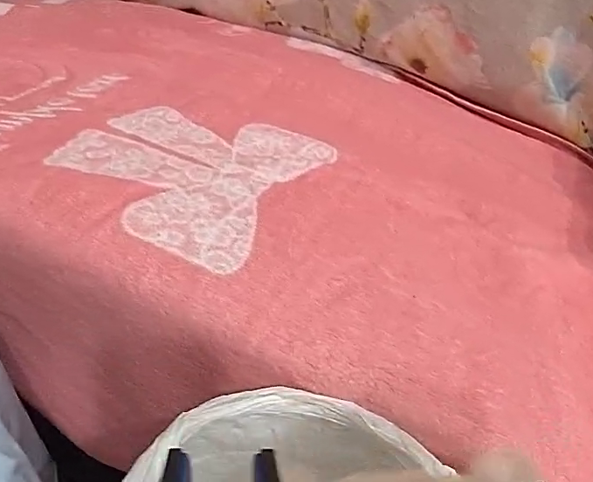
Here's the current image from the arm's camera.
is there a pink-covered sofa here
(yes/no)

Yes.

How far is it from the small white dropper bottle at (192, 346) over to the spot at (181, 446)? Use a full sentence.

I can't find the small white dropper bottle in this picture.

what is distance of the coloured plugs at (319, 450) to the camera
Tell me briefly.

No coloured plugs in view, so I can't say.

